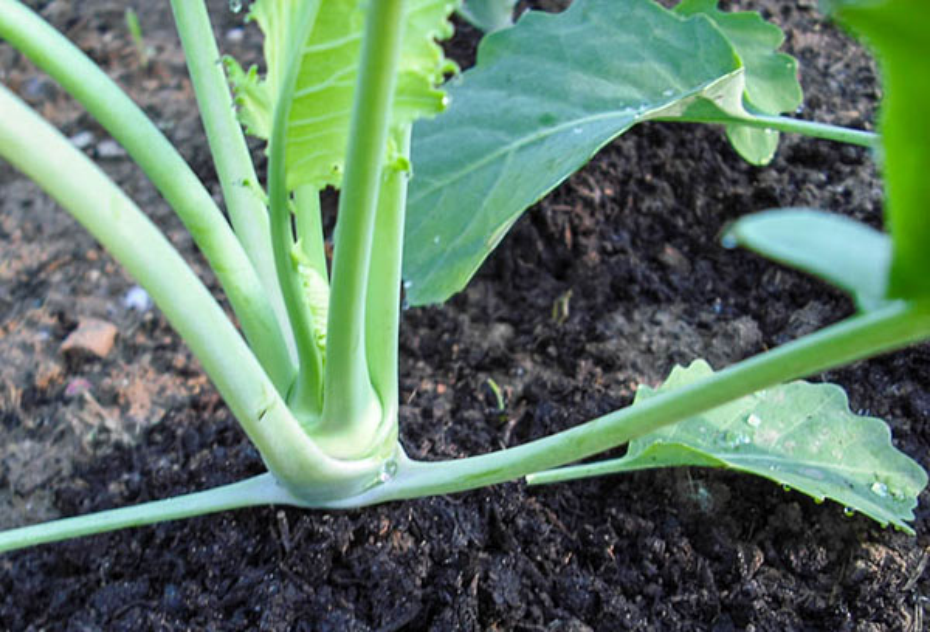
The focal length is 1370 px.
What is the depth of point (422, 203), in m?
0.396
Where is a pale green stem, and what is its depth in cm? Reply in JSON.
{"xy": [388, 284], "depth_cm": 36.0}
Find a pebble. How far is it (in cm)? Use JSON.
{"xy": [92, 338], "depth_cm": 47.8}
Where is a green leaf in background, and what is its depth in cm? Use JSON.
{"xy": [781, 446], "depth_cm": 38.4}
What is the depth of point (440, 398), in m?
0.438
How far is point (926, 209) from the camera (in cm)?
24.7
